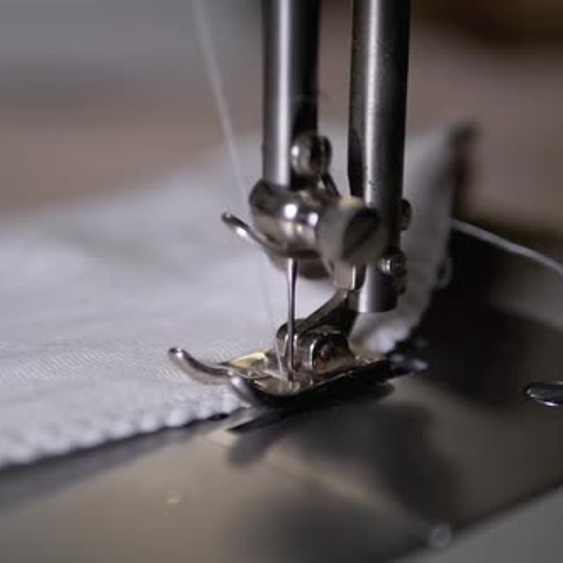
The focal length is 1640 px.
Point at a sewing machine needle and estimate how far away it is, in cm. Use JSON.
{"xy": [290, 316], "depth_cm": 19.9}
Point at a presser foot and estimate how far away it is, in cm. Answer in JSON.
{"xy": [278, 377], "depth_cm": 20.2}
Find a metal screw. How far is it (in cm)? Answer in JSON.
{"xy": [558, 394], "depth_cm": 20.3}
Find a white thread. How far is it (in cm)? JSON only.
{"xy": [536, 260], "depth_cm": 25.2}
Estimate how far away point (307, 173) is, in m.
0.195
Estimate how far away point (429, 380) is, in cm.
20.7
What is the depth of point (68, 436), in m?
0.186
